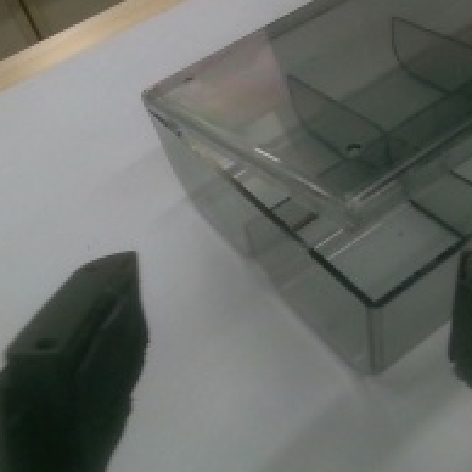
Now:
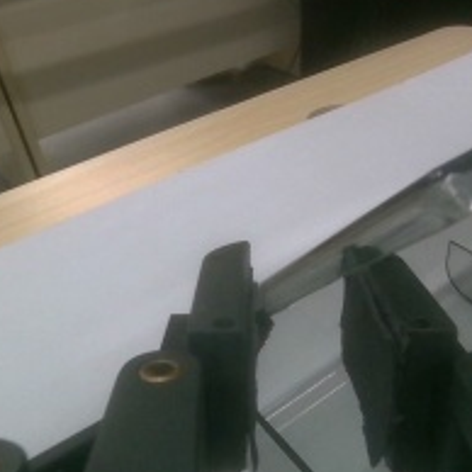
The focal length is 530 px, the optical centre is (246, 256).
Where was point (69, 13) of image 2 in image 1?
out of view
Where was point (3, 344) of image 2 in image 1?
[10, 157]
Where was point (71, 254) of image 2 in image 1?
[65, 87]
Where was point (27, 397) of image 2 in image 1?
[31, 190]
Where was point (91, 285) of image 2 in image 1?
[82, 108]
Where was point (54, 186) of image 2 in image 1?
[54, 45]
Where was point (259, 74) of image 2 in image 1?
out of view
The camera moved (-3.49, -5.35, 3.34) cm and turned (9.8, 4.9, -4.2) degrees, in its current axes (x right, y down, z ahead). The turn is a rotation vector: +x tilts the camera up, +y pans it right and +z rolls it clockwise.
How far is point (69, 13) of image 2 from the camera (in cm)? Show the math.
Same point in image 1: out of view, so can't triangulate
Depth by eye ≈ 128.6 cm
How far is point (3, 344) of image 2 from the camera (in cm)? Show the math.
Same point in image 1: (10, 157)
Lens distortion: small
Corrected for the turn = (10, 157) rotated by (-9.8, -4.9, 4.2) degrees = (-36, 228)
Disparity in y = 228 - 344 = -116 px
Pixels from centre = 228 - 256 = -28 px
Depth = (focal length * move down - pixels from centre * move ahead) / disparity = (530 * (-5.35) - (-28) * 3.34) / (-116) = (-2835.5 - (-93.52)) / (-116) = -2741.98 / (-116) = 23.6 cm
